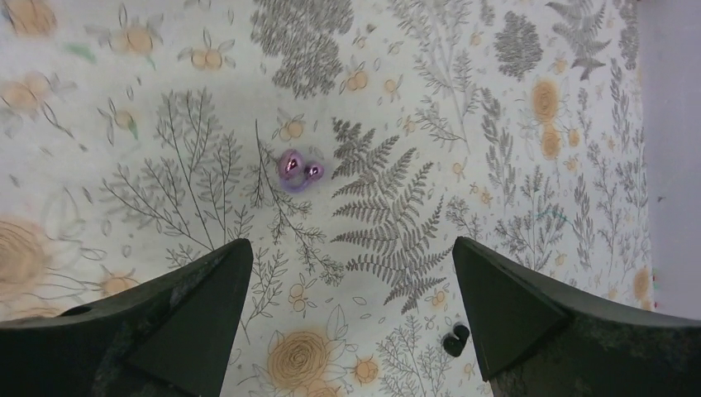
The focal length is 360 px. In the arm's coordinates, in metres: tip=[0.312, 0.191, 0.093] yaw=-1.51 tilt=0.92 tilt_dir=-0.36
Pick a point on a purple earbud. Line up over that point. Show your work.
Purple earbud: pixel (295, 179)
Going straight down, the gripper lands at: (286, 224)
Error right in the picture ≈ 0.005 m
Error up in the picture ≈ 0.028 m
Picture right, in the arm's axes = (cos(yaw), sin(yaw)) = (cos(-1.51), sin(-1.51)) = (0.061, -0.998)
Picture up, in the arm's axes = (-sin(yaw), cos(yaw)) = (0.998, 0.061)
Move = error right * picture right + error up * picture up = 0.005 * (0.061, -0.998) + 0.028 * (0.998, 0.061) = (0.028, -0.003) m
Goal = tip + move = (0.312, 0.191) + (0.028, -0.003) = (0.340, 0.188) m
Length of the move = sqrt(0.028^2 + (-0.003)^2) = 0.028 m
Lined up before moving (within 0.02 m)? 0.028 >= 0.02, so no
